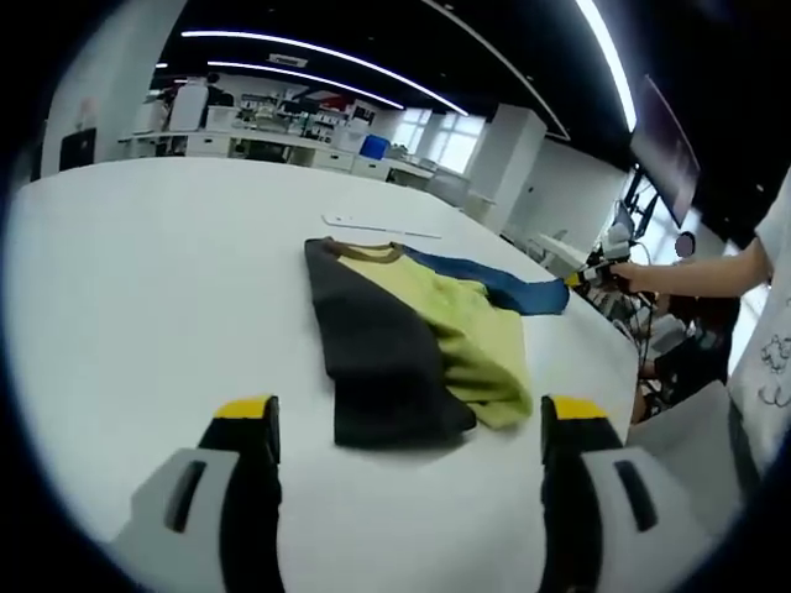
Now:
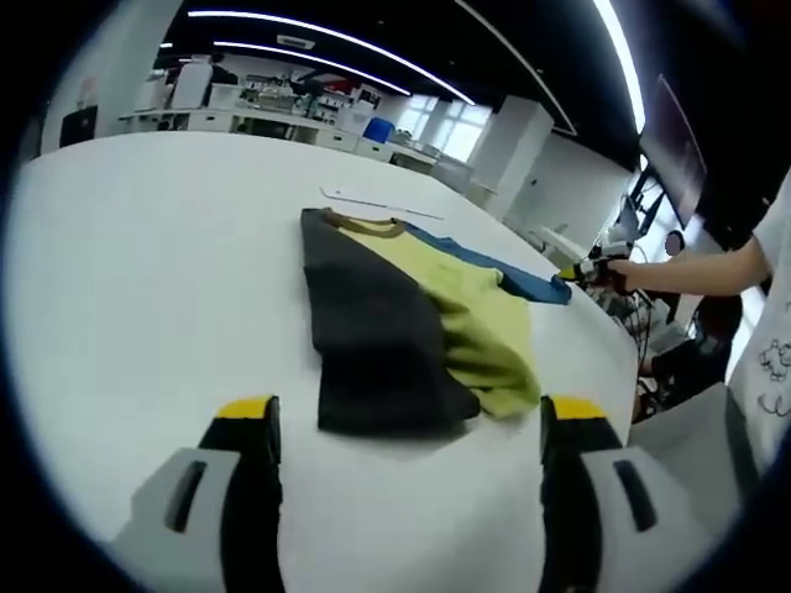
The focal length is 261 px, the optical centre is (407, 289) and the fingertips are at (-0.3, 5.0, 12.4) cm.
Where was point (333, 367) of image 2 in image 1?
[343, 390]
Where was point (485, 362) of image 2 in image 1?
[480, 379]
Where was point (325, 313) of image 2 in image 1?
[333, 341]
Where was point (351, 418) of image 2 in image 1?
[361, 434]
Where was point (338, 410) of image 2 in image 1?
[349, 427]
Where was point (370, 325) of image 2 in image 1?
[374, 351]
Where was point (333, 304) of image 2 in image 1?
[337, 331]
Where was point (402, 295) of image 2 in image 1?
[400, 323]
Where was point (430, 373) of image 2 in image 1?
[430, 392]
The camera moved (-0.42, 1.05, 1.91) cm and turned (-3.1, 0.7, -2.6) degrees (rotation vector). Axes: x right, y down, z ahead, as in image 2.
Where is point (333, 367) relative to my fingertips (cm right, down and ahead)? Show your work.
Same point in image 1: (343, 390)
Lens distortion: small
With the camera's turn undone = (343, 390) rotated by (3.1, -0.7, 2.6) degrees = (337, 371)
Shift in x = 337 - 333 = 4 px, too small to triangulate
Depth by eye: about 15.5 cm
Right of the camera: about -4.7 cm
Down from the camera: about 4.9 cm
From the fingertips = (right, down, depth) - fingertips = (-4.7, 4.9, 15.5) - (-0.3, 5.0, 12.4) = (-4.4, -0.1, 3.1) cm
Between the fingers? no
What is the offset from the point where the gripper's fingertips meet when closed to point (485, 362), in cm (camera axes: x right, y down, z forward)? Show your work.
Same point in image 1: (480, 379)
Lens distortion: small
With the camera's turn undone = (480, 379) rotated by (3.1, -0.7, 2.6) degrees = (472, 366)
Shift in x = 472 - 485 = -13 px
Pixels from centre = 472 - 407 = 65 px
Depth = (focal length * move right - pixels from centre * move ahead) / shift = (261 * (-0.42) - 65 * 1.91) / (-13) = (-109.62 - 124.15) / (-13) = -233.77 / (-13) = 18.0 cm
Right of the camera: about 5.7 cm
Down from the camera: about 5.4 cm
From the fingertips = (right, down, depth) - fingertips = (5.7, 5.4, 18.0) - (-0.3, 5.0, 12.4) = (6.0, 0.4, 5.6) cm
Between the fingers? no
